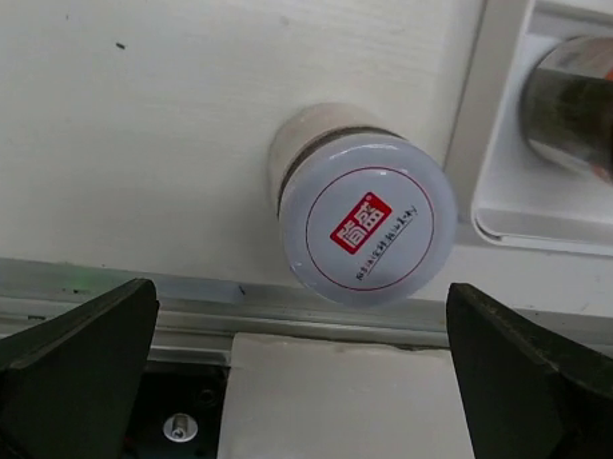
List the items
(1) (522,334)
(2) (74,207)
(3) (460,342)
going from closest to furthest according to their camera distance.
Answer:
(1) (522,334)
(3) (460,342)
(2) (74,207)

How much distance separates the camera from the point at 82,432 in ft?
0.35

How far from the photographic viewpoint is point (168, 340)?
28.9cm

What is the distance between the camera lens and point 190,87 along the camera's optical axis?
0.800ft

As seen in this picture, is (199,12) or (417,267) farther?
(199,12)

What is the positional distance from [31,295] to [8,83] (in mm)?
107

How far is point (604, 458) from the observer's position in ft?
0.21

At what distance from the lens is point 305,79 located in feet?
0.81

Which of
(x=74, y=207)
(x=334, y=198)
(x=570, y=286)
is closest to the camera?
(x=334, y=198)

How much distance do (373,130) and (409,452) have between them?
0.759 ft

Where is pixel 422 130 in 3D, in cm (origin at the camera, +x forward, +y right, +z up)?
(26.2, 5.8, 5.0)

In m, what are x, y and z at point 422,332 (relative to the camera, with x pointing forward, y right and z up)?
(0.304, 0.068, -0.060)

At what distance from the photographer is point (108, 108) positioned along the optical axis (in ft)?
0.80

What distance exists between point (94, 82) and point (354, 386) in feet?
0.70

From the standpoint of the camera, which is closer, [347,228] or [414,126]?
[347,228]

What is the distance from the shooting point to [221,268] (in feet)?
0.91

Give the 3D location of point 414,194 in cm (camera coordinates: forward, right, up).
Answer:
(17.2, 3.6, 1.2)

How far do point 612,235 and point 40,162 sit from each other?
290 mm

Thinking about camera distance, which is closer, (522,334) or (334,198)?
(522,334)

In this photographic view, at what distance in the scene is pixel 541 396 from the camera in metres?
0.08

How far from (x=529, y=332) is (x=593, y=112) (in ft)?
0.46

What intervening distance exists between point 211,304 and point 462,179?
14.5cm

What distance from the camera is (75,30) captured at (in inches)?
9.07
